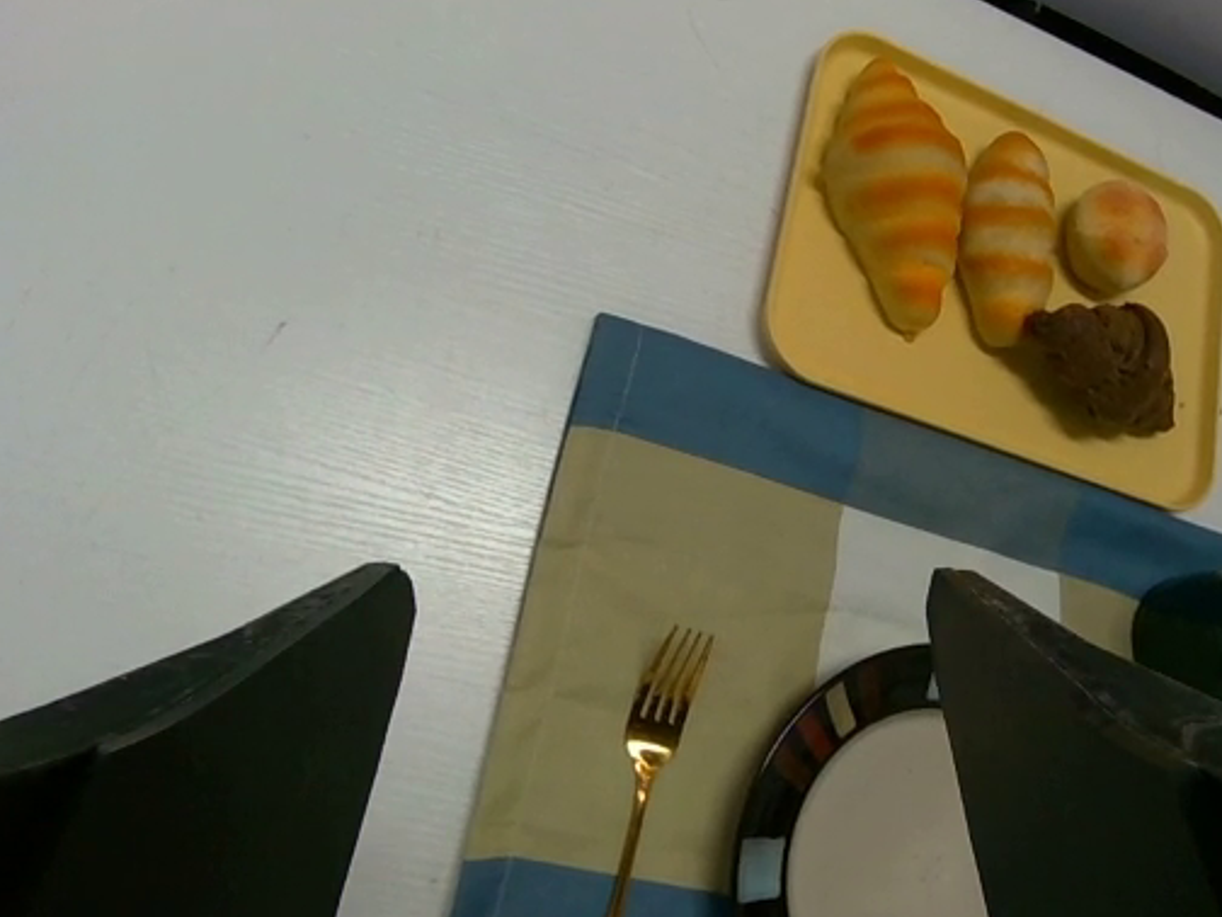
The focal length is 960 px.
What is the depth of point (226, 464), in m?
0.40
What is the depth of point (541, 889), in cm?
40.8
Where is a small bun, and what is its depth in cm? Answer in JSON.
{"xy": [1114, 236], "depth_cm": 55.5}
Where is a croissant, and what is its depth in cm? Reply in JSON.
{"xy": [893, 168], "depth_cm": 49.4}
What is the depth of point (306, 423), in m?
0.41
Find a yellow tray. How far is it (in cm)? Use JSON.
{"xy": [832, 340], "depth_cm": 51.2}
